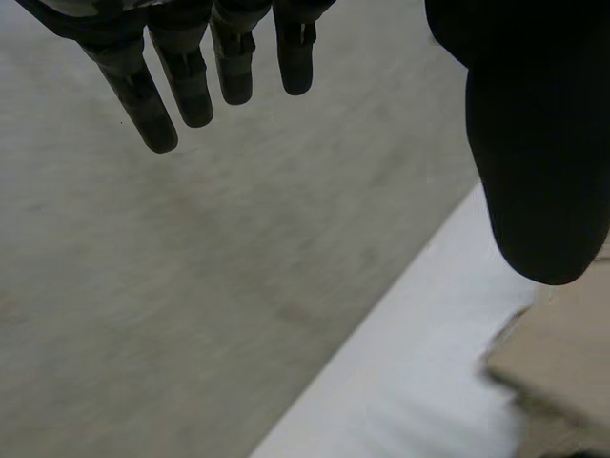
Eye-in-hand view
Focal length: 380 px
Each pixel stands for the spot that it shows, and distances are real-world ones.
(1) The spot at pixel (2, 195) from the spot at pixel (263, 121), distance?
Solution: Taking depth into account, the spot at pixel (2, 195) and the spot at pixel (263, 121) are 412 mm apart.
(2) the spot at pixel (133, 187) or the spot at pixel (263, 121) nearer to camera
Solution: Comparing how far the spot at pixel (133, 187) and the spot at pixel (263, 121) are from the camera, the nearer is the spot at pixel (133, 187).
(3) Along the viewing direction, how far away is the spot at pixel (383, 140)?
Solution: The distance between the lens and the spot at pixel (383, 140) is 748 mm.
(4) How much distance separates the camera from the spot at pixel (291, 341)?
Solution: The depth of the spot at pixel (291, 341) is 622 mm.
